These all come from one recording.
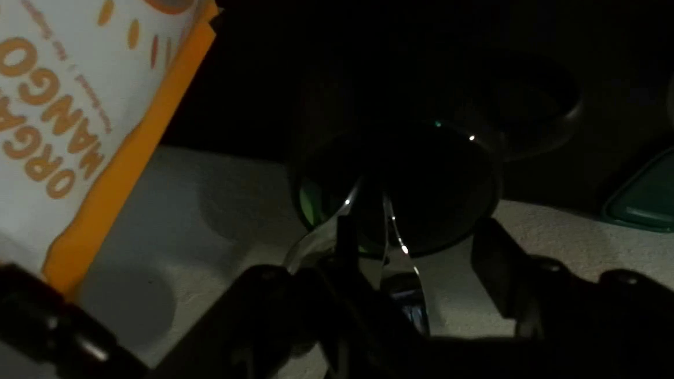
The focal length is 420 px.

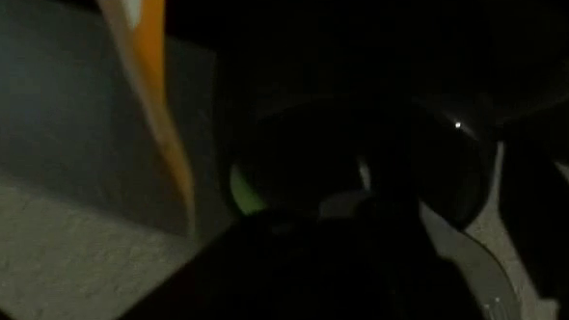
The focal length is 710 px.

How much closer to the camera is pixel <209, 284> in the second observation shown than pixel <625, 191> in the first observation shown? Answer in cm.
21.0 centimeters
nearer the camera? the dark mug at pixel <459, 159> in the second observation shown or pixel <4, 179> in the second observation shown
the dark mug at pixel <459, 159> in the second observation shown
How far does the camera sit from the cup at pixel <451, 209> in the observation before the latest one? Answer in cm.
around 19.2 centimeters
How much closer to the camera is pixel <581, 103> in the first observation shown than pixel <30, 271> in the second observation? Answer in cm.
6.4 centimeters
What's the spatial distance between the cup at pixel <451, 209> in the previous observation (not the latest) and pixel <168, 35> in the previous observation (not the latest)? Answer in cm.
around 13.4 centimeters
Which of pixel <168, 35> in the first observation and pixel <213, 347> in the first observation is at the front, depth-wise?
pixel <213, 347> in the first observation
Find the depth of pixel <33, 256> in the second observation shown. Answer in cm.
around 24.8 centimeters
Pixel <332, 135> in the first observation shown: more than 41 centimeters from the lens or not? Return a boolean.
false
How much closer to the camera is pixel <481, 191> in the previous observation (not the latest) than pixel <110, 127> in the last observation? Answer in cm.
11.4 centimeters
